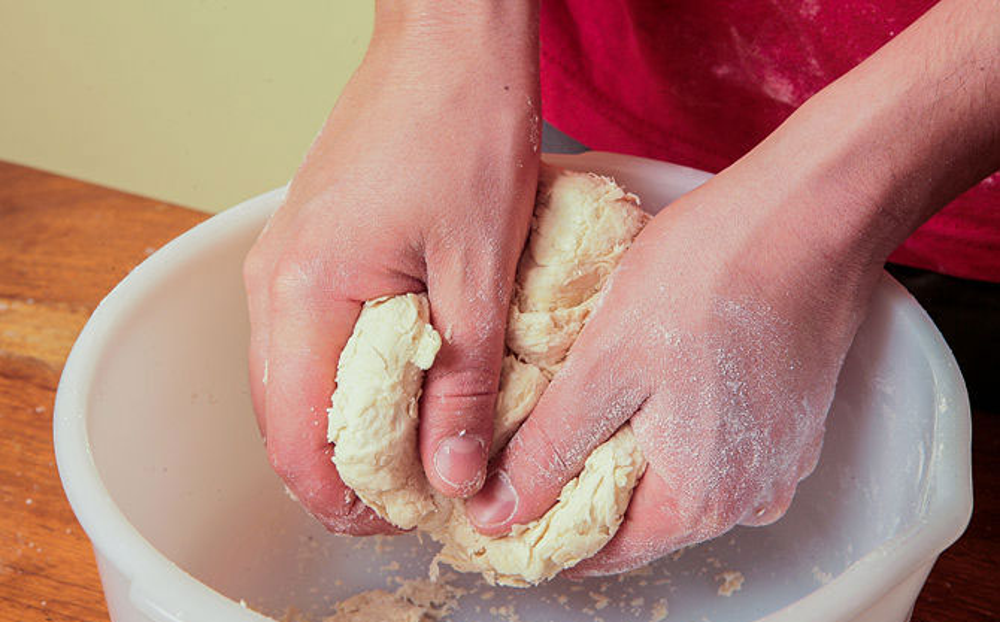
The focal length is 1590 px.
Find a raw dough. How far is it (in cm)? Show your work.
Position in the image: (532, 358)
Edges: (436, 558), (588, 173)
Span in pixels = sqrt((588 - 436)**2 + (558 - 173)**2) = 414 px
True span ~ 15.0 cm
Depth = focal length * true span / span in pixels = 1590 * 15.0 / 414 = 57.6 cm
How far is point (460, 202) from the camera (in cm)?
55.1
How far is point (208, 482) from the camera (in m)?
0.658
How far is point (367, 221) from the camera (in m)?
0.548
